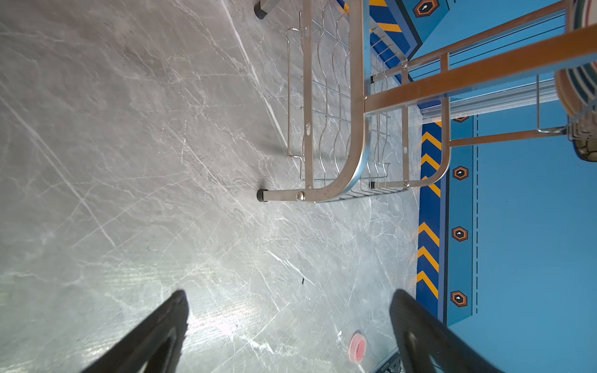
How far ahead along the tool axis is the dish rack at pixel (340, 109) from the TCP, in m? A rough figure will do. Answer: ~0.37 metres
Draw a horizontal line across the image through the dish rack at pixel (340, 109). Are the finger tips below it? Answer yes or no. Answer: yes
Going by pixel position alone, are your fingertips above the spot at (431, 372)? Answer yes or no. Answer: yes
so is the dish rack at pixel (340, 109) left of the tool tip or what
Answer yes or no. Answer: no
